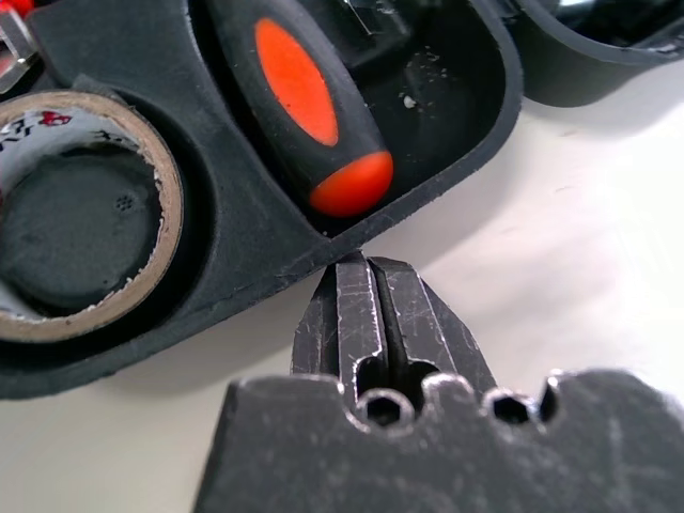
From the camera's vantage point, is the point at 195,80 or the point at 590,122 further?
the point at 590,122

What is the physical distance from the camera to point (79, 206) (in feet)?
0.334

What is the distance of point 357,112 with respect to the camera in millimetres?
99

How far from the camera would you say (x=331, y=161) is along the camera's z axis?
0.315 feet

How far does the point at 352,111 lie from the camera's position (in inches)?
3.88

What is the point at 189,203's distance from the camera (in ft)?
0.322

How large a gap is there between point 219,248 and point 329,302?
30 millimetres

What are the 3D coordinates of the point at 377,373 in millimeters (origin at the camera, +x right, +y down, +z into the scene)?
(6, 18, 65)

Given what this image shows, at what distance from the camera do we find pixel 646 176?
12.9 cm

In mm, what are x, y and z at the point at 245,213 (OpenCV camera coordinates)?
(-21, -10, 97)

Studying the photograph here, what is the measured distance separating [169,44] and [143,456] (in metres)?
0.101

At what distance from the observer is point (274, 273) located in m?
0.094

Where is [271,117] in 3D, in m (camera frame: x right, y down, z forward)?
(-0.015, -0.032, 0.098)

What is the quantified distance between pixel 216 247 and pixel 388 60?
2.80 inches

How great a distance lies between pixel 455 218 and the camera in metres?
0.122

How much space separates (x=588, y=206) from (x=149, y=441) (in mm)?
137

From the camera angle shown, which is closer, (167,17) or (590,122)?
(167,17)

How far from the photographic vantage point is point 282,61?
0.100 meters

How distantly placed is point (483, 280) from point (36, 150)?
12.0 centimetres

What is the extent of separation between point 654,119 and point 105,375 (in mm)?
172

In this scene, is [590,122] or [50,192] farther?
[590,122]
